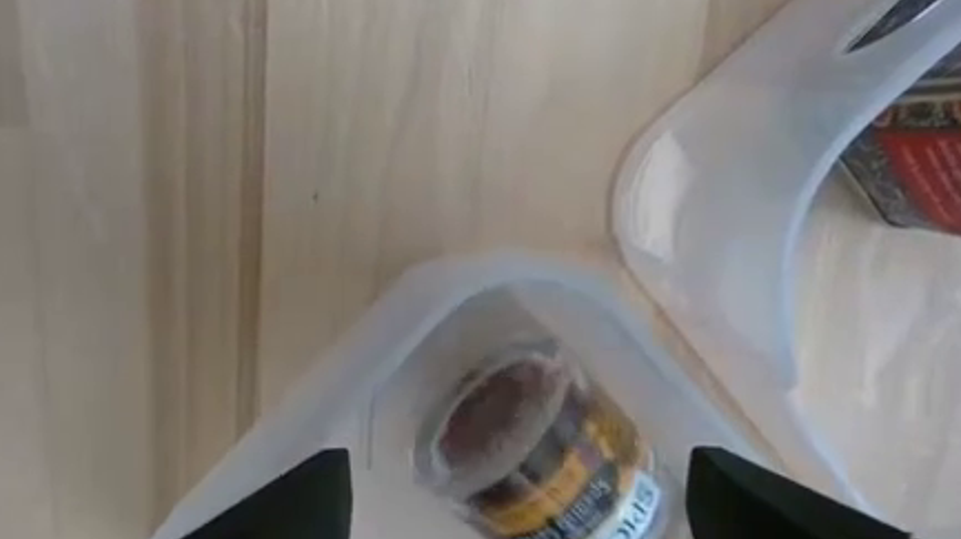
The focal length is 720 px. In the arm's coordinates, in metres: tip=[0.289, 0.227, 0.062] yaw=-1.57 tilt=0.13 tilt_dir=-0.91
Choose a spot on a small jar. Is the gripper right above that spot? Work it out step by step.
Small jar: at (533, 453)
Where the gripper would land: (507, 434)
Offset right in the image ≈ 0.004 m
Offset up in the image ≈ -0.003 m
Image right, in the arm's axes = (cos(yaw), sin(yaw)) = (cos(-1.57), sin(-1.57)) = (0.001, -1.000)
Image up, in the arm's axes = (-sin(yaw), cos(yaw)) = (1.000, 0.001)
Move = offset right * image right + offset up * image up = 0.004 * (0.001, -1.000) + (-0.003) * (1.000, 0.001) = (-0.003, -0.004) m
Goal = tip + move = (0.289, 0.227) + (-0.003, -0.004) = (0.286, 0.223) m
Length of the move = sqrt((-0.003)^2 + (-0.004)^2) = 0.005 m
Lined up (within 0.02 m)? 0.005 < 0.02, so yes
